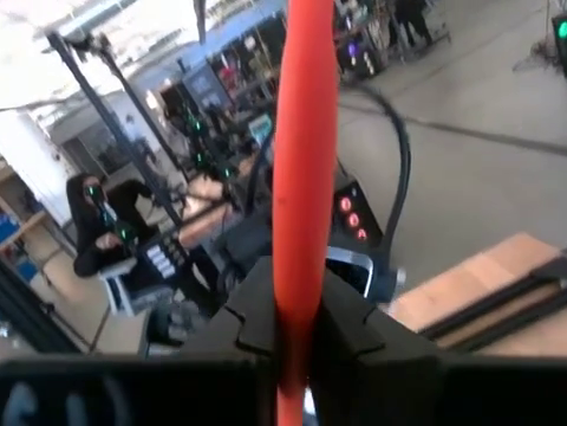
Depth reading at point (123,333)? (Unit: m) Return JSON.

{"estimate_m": 3.11}

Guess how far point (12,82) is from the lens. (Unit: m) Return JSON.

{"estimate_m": 3.80}

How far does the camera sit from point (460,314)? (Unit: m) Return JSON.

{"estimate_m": 0.67}

